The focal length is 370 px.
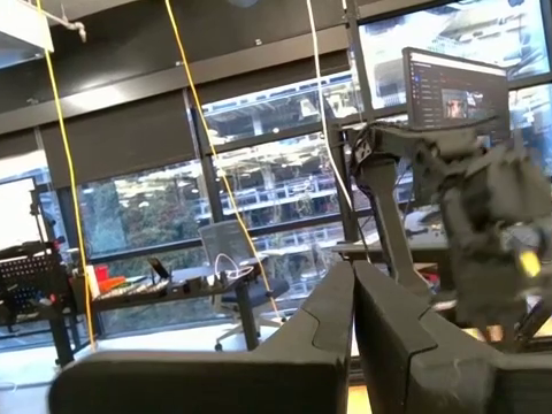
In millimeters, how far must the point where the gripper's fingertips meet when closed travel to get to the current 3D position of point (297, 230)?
3284

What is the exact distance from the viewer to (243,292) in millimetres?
2350

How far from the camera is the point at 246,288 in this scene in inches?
91.92

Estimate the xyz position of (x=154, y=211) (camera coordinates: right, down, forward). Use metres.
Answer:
(-1.117, 0.039, 3.599)

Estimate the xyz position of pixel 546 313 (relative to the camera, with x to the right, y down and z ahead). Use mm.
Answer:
(429, 169, 542)

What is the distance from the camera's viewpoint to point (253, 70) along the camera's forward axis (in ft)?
10.725

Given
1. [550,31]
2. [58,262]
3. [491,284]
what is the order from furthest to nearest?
[550,31], [58,262], [491,284]

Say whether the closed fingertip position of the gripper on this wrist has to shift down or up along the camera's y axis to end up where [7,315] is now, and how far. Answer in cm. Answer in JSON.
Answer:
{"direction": "down", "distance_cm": 60.2}

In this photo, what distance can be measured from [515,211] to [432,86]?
0.663 meters

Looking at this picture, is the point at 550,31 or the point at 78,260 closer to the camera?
the point at 78,260

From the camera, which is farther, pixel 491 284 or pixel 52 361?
pixel 52 361

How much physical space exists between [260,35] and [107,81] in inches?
56.63

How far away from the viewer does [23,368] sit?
3.611 m

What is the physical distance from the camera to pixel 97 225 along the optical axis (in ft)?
12.167

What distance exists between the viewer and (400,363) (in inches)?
2.40

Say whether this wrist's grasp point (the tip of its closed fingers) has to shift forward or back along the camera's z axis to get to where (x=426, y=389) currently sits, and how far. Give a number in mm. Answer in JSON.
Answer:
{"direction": "back", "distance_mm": 57}

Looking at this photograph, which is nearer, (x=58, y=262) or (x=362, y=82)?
(x=58, y=262)

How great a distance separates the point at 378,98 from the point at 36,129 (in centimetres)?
315.1

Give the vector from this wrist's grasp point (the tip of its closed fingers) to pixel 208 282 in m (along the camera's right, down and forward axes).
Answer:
(-0.384, 0.394, 1.978)

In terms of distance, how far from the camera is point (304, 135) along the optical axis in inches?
129.58

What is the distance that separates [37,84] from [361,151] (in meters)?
3.870

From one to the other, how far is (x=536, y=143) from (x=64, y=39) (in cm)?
425.9

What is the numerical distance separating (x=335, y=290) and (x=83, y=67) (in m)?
4.065

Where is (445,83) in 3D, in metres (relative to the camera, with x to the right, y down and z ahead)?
(0.447, -0.326, 0.938)

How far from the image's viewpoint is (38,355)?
3.803m

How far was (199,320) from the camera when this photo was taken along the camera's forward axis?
140.50 inches

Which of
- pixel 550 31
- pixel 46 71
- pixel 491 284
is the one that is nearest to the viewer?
pixel 491 284
